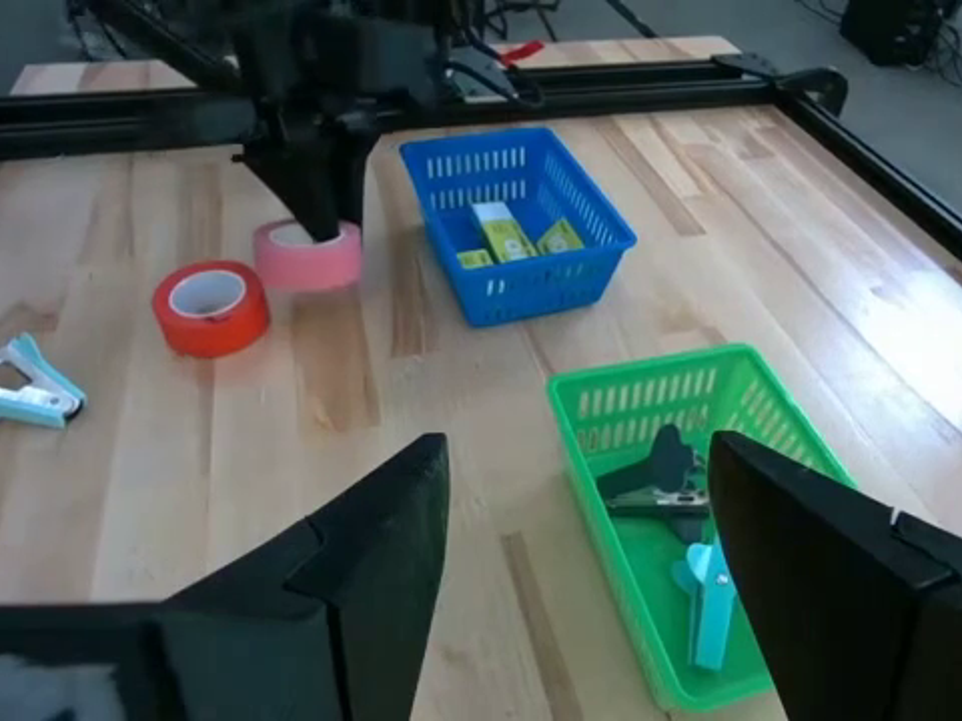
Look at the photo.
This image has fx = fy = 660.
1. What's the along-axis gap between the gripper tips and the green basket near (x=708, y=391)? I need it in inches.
8.6 in
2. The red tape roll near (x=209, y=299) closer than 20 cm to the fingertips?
nope
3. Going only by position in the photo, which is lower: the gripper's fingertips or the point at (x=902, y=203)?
the gripper's fingertips
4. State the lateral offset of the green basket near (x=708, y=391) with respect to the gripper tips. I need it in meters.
right 0.080 m
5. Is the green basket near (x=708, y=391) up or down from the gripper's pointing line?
down
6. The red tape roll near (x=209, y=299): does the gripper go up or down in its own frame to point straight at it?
down
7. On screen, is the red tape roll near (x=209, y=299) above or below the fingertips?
above
